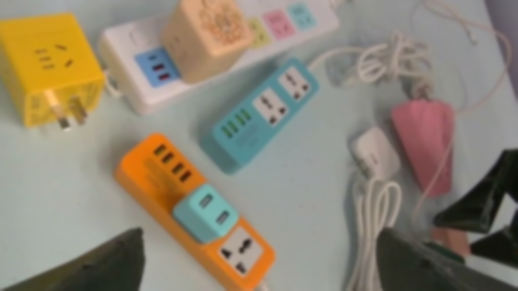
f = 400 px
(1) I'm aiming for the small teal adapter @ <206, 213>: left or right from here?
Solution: Left
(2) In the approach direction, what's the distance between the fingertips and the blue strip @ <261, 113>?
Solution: About 23.8 centimetres
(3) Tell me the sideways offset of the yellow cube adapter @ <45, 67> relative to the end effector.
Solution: 15.4 centimetres to the left
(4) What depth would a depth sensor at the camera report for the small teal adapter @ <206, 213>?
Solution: About 29.4 centimetres
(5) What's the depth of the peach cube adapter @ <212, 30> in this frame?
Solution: About 32.9 centimetres
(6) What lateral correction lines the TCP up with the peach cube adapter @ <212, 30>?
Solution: 4.0 centimetres to the left
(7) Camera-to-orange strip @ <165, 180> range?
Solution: About 33.3 centimetres
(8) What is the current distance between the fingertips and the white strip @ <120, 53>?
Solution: About 26.8 centimetres
